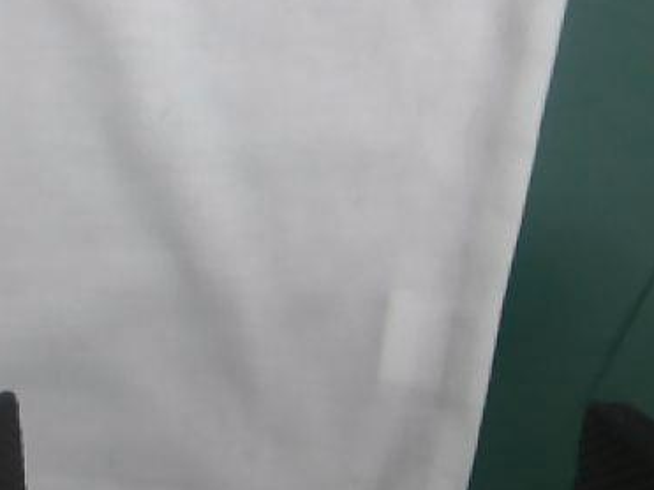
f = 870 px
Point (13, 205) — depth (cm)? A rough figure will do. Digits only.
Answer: 19
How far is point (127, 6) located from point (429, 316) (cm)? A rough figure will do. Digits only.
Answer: 9
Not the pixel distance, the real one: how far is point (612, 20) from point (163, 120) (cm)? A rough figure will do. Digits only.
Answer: 10
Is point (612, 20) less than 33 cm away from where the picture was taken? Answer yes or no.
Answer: yes
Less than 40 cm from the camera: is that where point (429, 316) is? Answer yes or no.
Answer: yes
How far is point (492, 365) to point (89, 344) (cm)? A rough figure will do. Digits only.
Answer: 9
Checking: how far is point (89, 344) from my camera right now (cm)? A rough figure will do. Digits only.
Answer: 20
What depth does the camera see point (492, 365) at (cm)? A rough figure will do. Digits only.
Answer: 20
